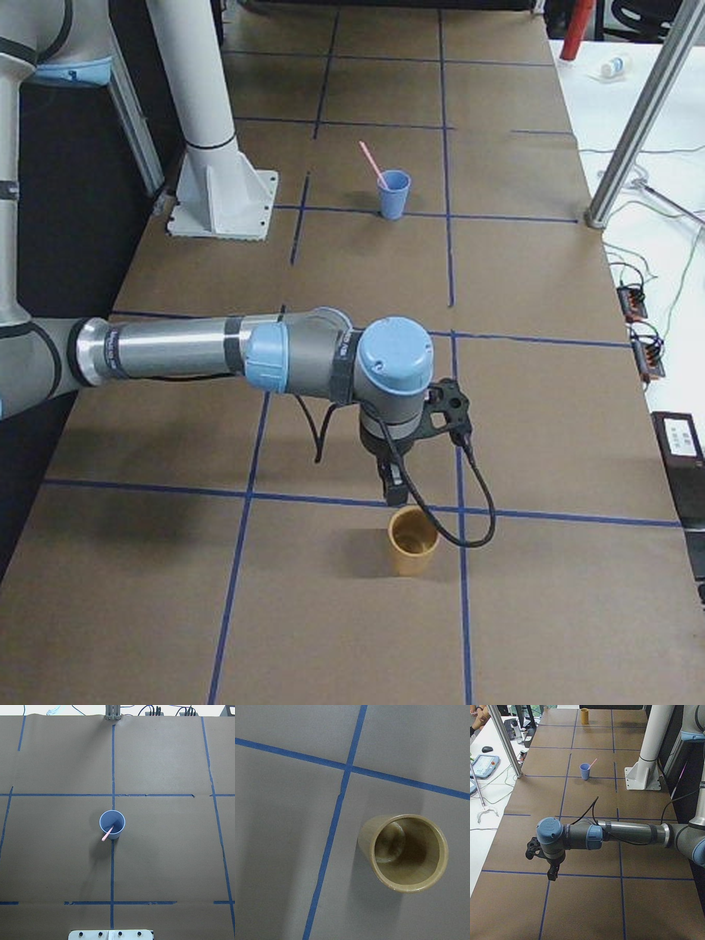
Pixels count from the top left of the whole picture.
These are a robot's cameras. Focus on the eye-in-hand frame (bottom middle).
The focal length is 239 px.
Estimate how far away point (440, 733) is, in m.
0.376
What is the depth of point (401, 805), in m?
0.378
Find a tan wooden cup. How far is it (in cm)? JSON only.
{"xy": [409, 852], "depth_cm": 35.7}
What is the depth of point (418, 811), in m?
0.377
